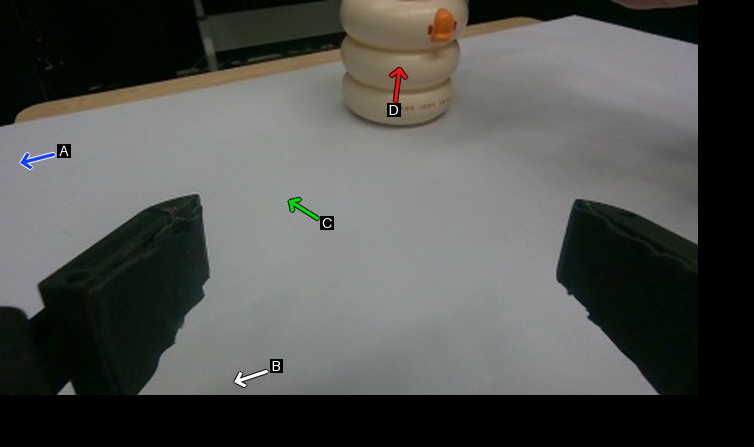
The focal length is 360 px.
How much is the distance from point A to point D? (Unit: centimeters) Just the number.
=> 30.1
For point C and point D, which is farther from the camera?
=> point D
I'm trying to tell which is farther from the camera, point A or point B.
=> point A
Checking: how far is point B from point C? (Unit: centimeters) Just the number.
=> 11.6
